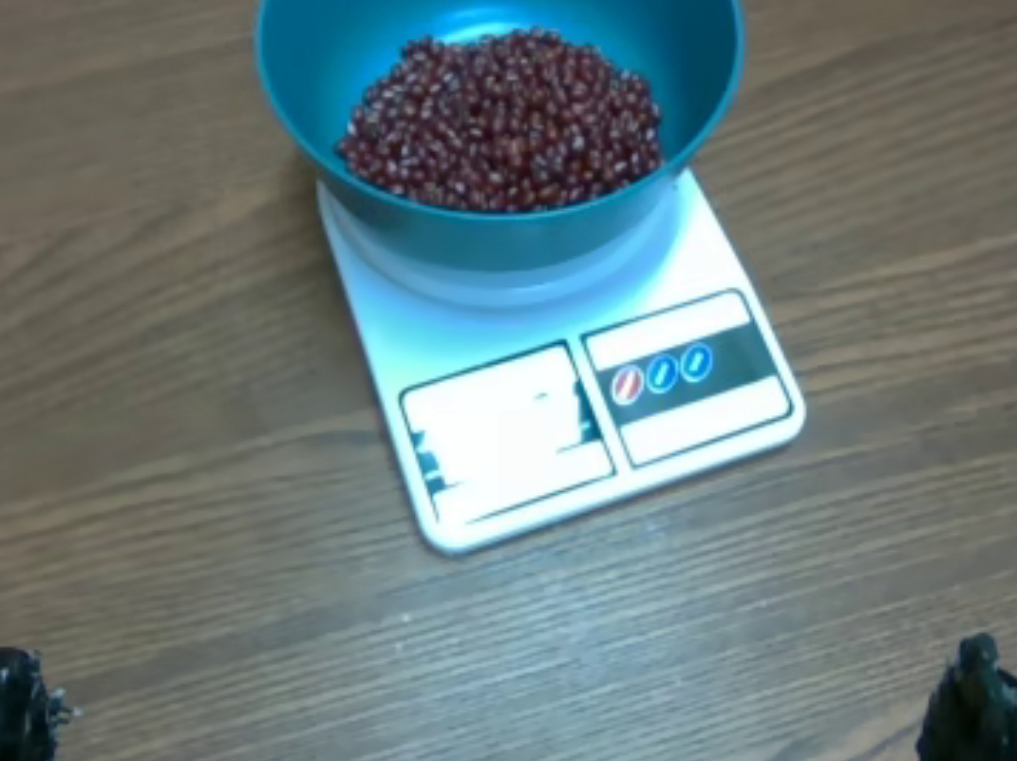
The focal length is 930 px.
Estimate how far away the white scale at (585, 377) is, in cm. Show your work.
Real span ≈ 15.1 cm
Edge pixels: (375, 376), (734, 256)
Span in pixels = √((734 - 375)² + (376 - 256)²) = 379 px
Depth = focal length × real span / span in pixels = 930 × 15.1 / 379 = 37.1 cm
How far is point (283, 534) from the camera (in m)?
0.346
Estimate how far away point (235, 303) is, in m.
0.388
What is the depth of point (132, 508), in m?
0.350
